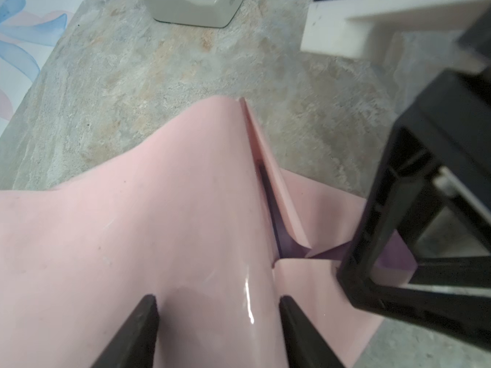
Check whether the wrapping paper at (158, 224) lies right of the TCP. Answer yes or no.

no

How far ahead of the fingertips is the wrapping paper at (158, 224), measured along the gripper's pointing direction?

26 mm

